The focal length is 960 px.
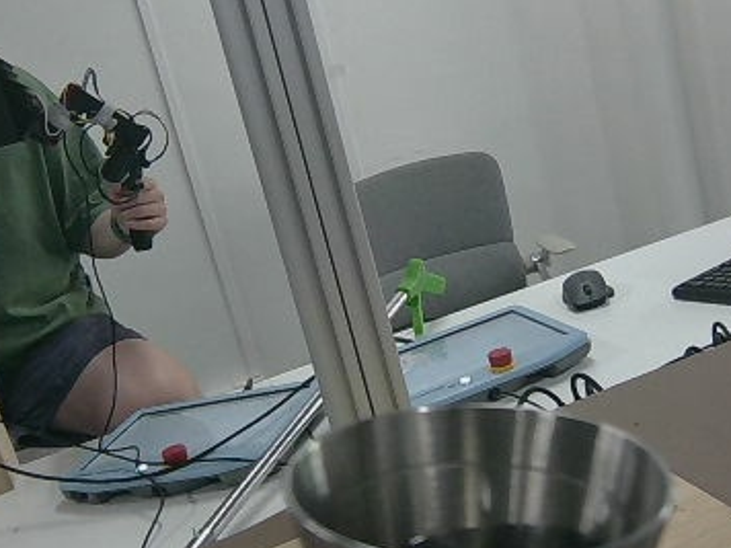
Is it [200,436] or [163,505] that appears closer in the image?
[163,505]

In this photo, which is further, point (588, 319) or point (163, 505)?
point (588, 319)

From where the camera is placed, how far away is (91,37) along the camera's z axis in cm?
246.9

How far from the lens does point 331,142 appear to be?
680 mm

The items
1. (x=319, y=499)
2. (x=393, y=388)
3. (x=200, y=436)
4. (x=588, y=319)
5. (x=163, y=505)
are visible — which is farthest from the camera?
(x=588, y=319)

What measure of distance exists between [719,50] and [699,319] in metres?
1.522

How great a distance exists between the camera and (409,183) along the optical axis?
237.9 cm

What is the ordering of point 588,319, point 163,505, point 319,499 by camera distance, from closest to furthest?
1. point 319,499
2. point 163,505
3. point 588,319

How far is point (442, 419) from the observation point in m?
0.235

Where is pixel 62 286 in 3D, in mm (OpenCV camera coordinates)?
(-523, 22, 1673)

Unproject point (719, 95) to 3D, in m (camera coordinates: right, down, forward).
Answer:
(0.944, -0.476, 2.525)

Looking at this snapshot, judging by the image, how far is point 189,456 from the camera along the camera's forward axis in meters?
1.116

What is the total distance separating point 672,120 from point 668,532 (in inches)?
90.27

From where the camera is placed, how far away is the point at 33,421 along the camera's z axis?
1.529 m

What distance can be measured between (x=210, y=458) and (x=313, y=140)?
0.535 metres

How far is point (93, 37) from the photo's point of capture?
2.471 meters

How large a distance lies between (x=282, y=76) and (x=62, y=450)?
0.864 metres

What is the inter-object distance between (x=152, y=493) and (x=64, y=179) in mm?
762

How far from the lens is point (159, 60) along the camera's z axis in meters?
2.515

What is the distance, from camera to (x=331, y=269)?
0.690 meters

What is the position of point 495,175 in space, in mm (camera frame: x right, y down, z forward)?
(330, -249, 2410)

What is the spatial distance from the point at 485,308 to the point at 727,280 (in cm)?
35.7
